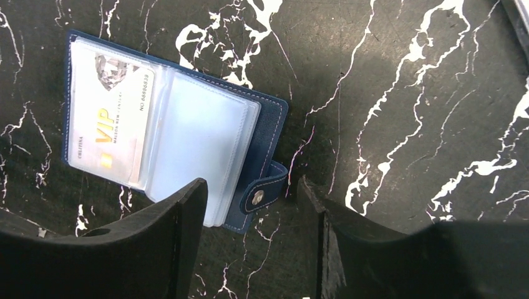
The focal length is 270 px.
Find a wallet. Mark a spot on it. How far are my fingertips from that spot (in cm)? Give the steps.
Where the fingertips would meet: pixel (250, 184), depth ≈ 14.9 cm
Wallet: pixel (166, 126), depth ≈ 18.0 cm
Forward = object depth - fingertip depth = 18.0 - 14.9 = 3.1 cm
Right of the fingertips ≈ -5.8 cm
Down from the fingertips ≈ -3.5 cm
Total distance = sqrt(forward^2 + right^2 + down^2) = sqrt(3.1^2 + (-5.8)^2 + (-3.5)^2) = 7.4 cm
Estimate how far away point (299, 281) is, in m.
0.209
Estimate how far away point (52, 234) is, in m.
0.251
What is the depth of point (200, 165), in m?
0.180
